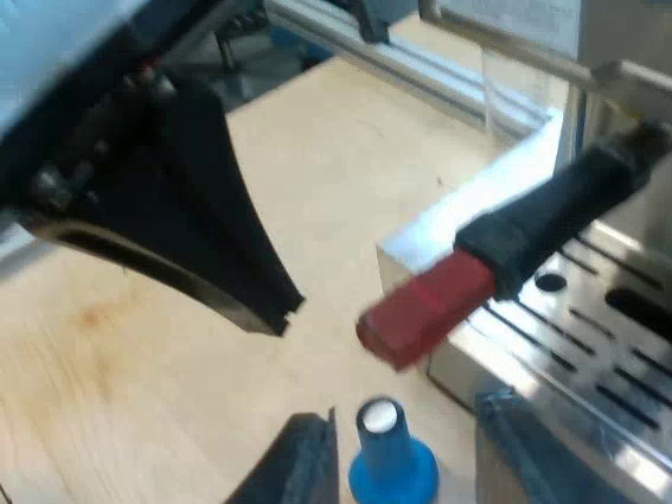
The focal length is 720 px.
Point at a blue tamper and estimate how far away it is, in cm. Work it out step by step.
Location: (390, 461)
Endpoints: (353, 459), (435, 459)
Apparent span = 435 - 353 = 82 px
Physical span ≈ 4.6 cm
Distance from the camera = focal length × physical span / apparent span = 720 × 4.6 / 82 = 40.4 cm
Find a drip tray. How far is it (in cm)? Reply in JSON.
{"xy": [639, 362], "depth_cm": 38.2}
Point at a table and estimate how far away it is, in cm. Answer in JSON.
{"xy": [107, 386], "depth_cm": 48.1}
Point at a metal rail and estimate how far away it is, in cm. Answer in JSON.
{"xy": [390, 53], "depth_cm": 67.6}
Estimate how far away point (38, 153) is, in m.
0.165
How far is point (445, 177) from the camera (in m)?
0.591
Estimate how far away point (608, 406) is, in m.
0.367
